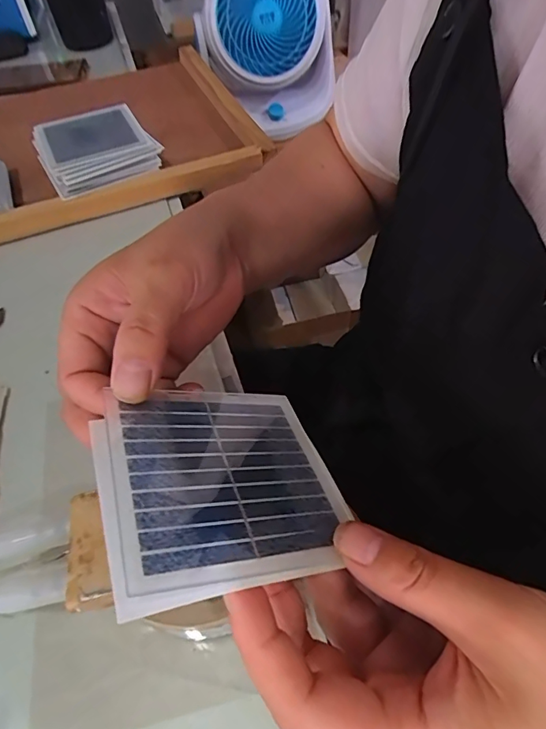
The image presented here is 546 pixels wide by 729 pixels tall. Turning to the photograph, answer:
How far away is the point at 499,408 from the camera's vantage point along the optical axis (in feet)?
0.643

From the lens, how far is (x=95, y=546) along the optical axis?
211 millimetres

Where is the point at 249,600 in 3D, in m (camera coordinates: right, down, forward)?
(-0.008, 0.076, 0.149)

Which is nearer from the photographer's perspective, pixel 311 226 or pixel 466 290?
pixel 466 290

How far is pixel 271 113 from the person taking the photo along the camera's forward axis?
0.834 meters

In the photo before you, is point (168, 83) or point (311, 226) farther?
point (168, 83)

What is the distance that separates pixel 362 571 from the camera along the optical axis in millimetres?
162

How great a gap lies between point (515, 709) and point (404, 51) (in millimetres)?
271

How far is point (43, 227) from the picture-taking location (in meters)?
0.435

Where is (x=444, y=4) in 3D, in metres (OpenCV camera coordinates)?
(0.076, -0.159, 0.204)

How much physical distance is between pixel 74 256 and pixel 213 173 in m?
0.160

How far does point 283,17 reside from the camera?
2.380 feet

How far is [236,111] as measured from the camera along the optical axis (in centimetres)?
53.0

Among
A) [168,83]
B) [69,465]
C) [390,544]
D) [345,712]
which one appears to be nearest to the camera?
[345,712]

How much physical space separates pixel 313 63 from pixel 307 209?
641 mm

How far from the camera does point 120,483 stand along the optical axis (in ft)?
0.536

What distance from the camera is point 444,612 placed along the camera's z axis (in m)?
0.148

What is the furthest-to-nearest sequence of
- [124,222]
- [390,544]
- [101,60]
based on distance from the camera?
[101,60] → [124,222] → [390,544]

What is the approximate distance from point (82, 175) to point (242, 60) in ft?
1.525

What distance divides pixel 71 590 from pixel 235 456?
0.093 meters

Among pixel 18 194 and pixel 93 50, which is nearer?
pixel 18 194

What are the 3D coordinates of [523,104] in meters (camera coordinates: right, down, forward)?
(0.097, -0.101, 0.180)

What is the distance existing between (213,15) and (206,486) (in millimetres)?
806
